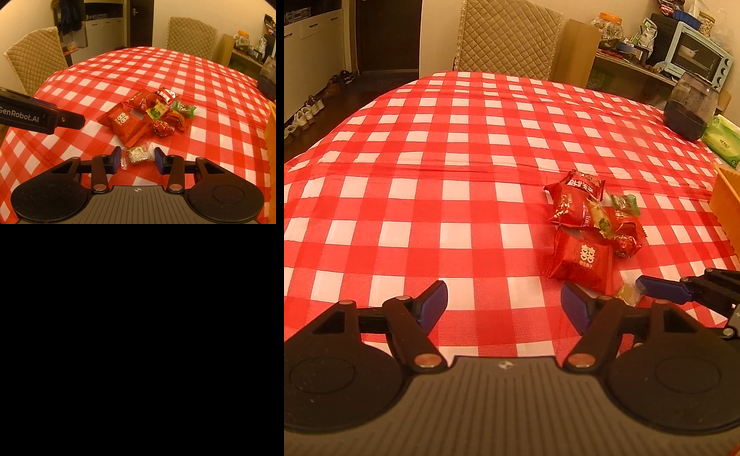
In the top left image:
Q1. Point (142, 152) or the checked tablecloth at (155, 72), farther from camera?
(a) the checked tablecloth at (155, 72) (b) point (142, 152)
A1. (a)

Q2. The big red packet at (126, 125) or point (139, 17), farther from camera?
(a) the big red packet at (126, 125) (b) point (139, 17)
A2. (b)

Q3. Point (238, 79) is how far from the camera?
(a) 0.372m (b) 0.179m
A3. (a)

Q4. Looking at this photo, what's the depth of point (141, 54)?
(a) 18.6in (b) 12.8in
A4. (a)

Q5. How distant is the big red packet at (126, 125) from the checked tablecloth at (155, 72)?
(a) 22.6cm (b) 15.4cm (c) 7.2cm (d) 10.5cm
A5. (a)

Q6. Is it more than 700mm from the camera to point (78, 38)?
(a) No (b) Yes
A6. (b)

